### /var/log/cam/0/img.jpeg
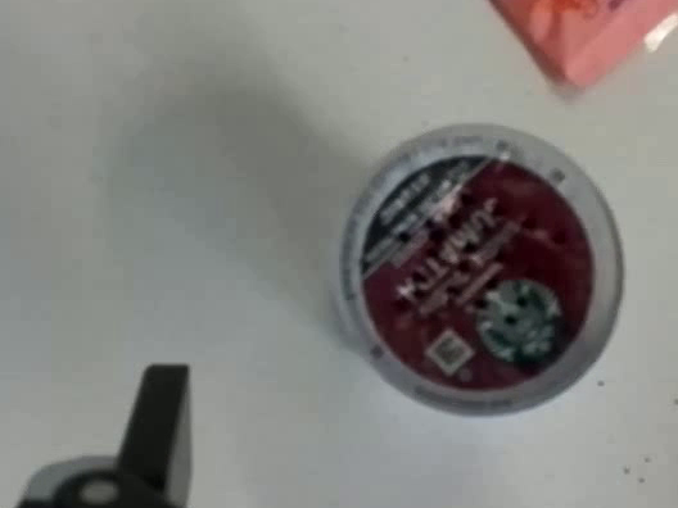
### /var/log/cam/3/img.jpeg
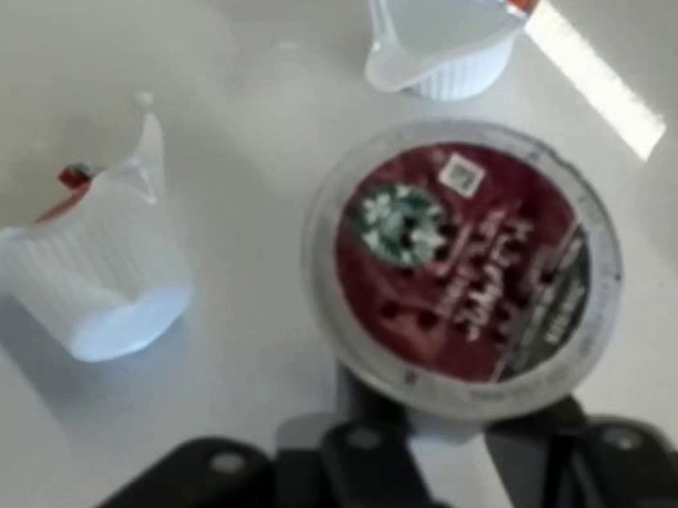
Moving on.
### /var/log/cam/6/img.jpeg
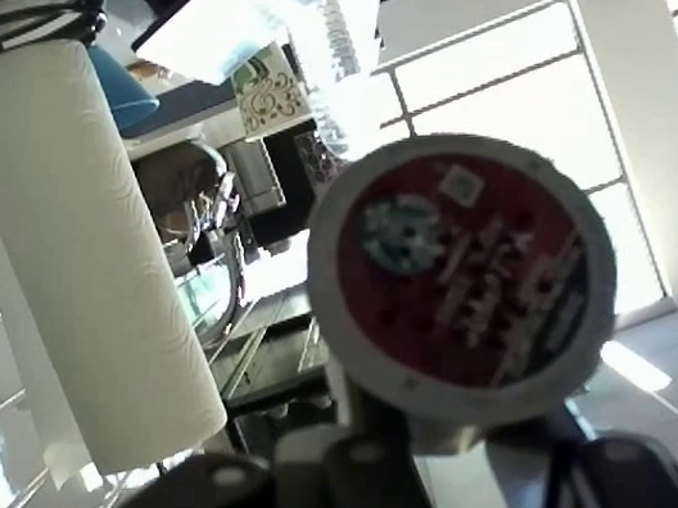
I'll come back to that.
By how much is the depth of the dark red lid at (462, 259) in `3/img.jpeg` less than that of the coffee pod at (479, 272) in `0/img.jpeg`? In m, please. 0.024 m
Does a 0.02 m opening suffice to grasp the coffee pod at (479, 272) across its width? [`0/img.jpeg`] no
